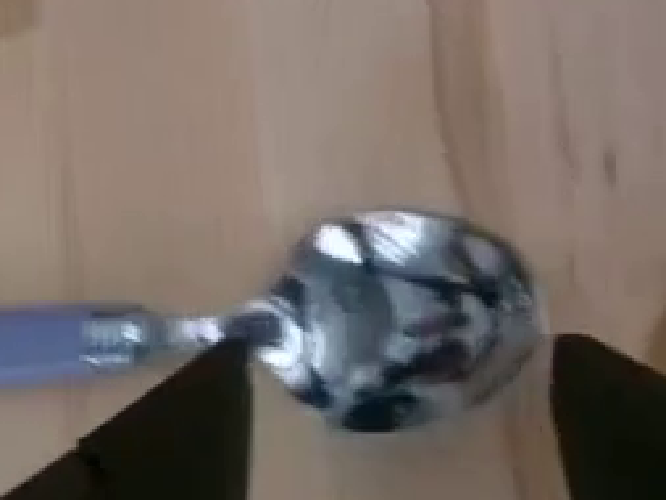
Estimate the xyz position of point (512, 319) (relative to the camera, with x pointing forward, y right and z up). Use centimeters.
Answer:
(12.6, 2.6, -1.0)

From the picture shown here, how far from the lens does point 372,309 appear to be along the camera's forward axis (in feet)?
0.424

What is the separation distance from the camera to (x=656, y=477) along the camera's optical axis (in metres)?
0.078

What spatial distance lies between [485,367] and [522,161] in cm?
3.3

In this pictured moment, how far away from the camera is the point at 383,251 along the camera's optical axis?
0.429ft

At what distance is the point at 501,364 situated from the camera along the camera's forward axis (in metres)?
0.126

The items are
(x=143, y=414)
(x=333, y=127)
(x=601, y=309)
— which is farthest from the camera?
(x=333, y=127)

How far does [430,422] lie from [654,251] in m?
0.042

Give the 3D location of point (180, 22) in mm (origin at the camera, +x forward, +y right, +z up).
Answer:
(164, -29, 44)

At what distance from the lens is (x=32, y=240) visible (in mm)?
174

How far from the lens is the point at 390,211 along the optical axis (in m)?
0.138

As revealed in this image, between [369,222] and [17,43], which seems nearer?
[369,222]

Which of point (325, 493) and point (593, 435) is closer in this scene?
point (593, 435)

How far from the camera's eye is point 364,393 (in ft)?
0.424

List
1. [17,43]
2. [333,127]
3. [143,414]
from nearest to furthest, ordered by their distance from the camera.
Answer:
[143,414] < [333,127] < [17,43]

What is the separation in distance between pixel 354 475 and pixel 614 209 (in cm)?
5.9

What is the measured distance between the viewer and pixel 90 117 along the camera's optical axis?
171 mm

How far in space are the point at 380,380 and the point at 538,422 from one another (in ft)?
0.081

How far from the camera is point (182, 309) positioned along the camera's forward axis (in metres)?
0.158

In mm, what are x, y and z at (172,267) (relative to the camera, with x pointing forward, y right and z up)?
(159, -30, -3)

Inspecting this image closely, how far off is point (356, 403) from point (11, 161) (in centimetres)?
9.6

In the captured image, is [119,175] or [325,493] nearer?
[325,493]
